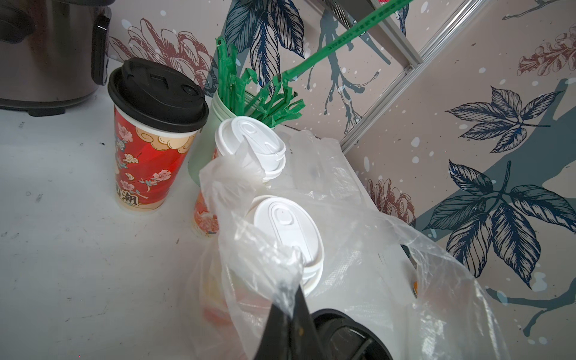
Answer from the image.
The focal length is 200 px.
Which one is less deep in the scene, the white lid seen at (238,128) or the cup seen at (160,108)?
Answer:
cup
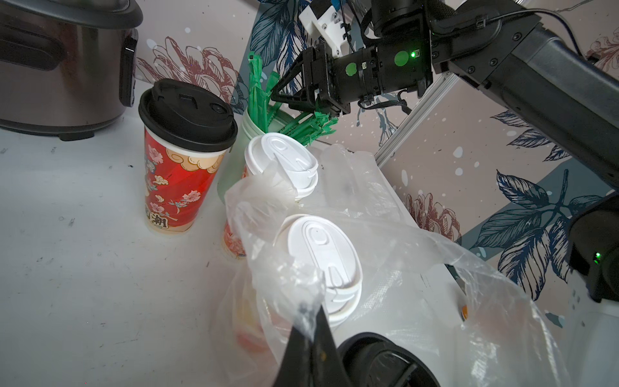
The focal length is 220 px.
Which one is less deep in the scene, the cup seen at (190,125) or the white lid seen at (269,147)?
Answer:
cup
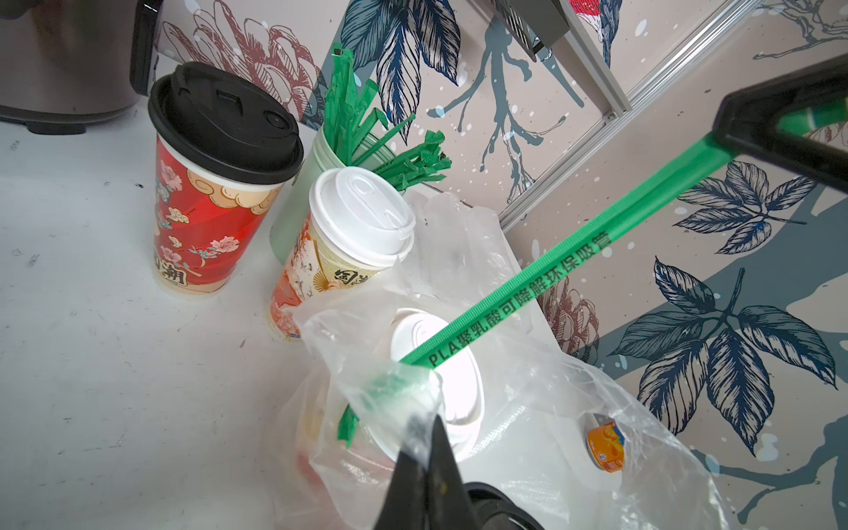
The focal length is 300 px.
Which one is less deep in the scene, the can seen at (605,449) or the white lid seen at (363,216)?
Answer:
white lid
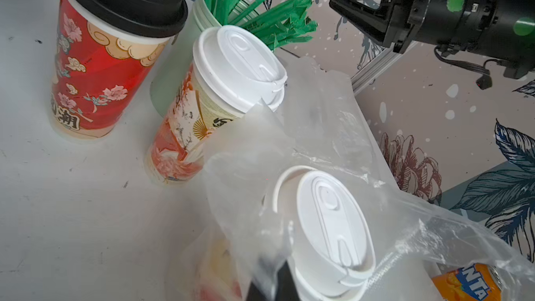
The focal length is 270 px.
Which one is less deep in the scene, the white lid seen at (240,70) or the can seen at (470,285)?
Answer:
white lid
